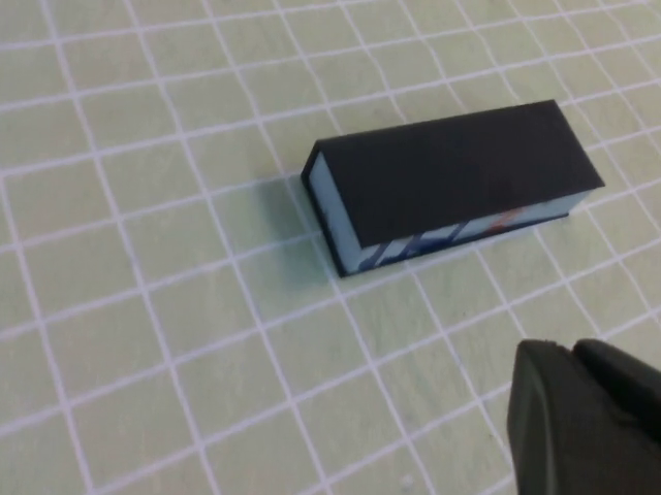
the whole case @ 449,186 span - 0.168 meters.
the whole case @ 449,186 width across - 0.074 meters.
